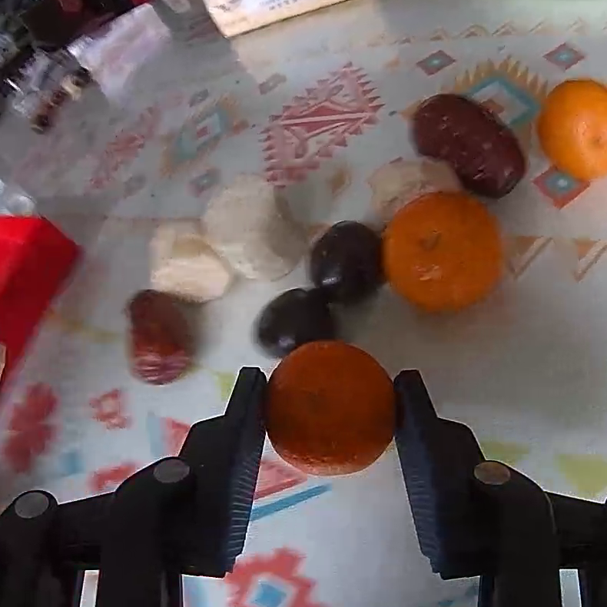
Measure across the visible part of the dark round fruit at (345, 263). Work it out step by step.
Real size ~ 2.7 cm
Opposite edges: (343, 221), (348, 303)
Apparent size = sqrt((348 - 343)**2 + (303 - 221)**2) = 82 px
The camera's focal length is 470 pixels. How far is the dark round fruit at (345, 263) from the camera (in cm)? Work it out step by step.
Distance = focal length * real size / apparent size = 470 * 2.7 / 82 = 15.5 cm
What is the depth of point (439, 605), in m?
0.10
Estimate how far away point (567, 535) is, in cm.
6.3
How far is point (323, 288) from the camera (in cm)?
15.5
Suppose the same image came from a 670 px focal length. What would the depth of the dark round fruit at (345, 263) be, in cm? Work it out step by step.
Distance = focal length * real size / apparent size = 670 * 2.7 / 82 = 22.1 cm
